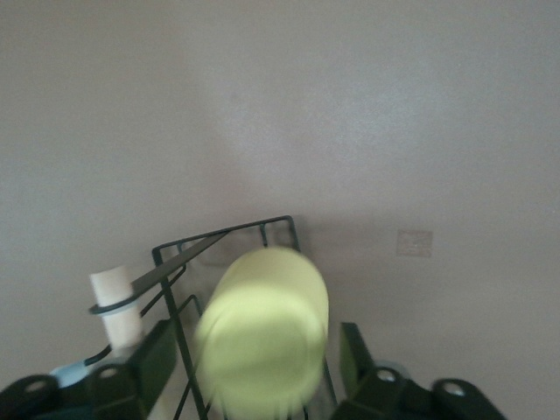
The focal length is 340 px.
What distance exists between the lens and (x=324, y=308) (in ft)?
0.628

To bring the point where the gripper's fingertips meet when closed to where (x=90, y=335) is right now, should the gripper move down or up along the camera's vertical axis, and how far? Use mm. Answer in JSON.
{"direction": "down", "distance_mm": 63}

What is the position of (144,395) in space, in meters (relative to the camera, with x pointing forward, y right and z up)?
(0.120, -0.049, -0.066)

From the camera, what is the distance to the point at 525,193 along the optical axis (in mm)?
281

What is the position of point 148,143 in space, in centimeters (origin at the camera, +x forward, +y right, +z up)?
(30.7, -12.2, 6.2)

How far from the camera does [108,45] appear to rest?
0.301 m

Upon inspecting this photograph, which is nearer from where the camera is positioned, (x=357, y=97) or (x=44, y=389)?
(x=44, y=389)

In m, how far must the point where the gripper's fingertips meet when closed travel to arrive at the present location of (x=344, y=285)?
0.155

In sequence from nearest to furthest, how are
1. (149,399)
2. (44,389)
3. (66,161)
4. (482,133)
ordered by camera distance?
(44,389), (149,399), (482,133), (66,161)

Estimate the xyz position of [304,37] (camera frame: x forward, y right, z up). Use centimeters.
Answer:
(28.5, 1.8, 14.7)

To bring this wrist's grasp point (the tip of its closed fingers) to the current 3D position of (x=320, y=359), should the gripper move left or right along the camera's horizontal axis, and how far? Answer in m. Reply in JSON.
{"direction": "right", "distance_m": 0.029}

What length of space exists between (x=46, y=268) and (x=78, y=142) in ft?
0.419

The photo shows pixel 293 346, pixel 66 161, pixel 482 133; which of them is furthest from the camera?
pixel 66 161

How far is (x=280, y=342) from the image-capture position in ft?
0.498

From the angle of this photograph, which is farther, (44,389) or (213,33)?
(213,33)

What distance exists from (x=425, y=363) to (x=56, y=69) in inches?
16.94

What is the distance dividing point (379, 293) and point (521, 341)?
13.0cm

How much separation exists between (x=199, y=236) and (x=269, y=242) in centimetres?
6.5

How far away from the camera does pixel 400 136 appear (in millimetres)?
286

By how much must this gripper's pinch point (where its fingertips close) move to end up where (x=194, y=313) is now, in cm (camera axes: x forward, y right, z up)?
(15.3, -7.1, -3.6)

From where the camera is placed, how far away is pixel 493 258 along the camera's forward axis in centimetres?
28.9

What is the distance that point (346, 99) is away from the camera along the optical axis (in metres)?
0.287

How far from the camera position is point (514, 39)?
270 millimetres

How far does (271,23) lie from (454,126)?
0.581 ft

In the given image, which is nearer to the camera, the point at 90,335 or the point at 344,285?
the point at 344,285

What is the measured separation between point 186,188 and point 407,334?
0.239 metres

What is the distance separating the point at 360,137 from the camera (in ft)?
0.948
